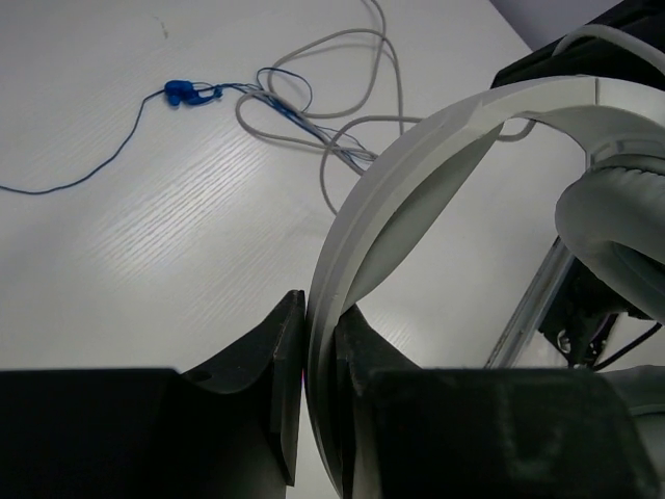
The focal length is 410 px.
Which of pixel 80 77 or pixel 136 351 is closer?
pixel 136 351

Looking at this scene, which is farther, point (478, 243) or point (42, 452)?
point (478, 243)

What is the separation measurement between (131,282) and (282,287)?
5.35 inches

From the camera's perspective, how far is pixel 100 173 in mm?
364

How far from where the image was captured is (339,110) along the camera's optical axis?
47.7 cm

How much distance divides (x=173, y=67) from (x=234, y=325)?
269mm

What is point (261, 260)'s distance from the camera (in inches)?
15.87

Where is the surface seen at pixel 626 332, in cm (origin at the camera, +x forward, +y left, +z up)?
(58.3, -42.1, -11.1)

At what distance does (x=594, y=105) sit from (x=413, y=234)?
0.062 meters

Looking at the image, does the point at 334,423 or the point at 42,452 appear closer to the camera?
the point at 42,452

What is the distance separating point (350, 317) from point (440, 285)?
38.4 cm

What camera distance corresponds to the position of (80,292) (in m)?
0.338

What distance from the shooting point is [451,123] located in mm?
109

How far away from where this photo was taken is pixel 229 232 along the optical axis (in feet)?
1.303

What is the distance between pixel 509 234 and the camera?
538mm

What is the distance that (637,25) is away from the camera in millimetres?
165

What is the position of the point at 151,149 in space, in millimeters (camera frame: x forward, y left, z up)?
(385, 176, 101)

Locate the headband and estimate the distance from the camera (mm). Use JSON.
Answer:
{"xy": [417, 156], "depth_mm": 107}
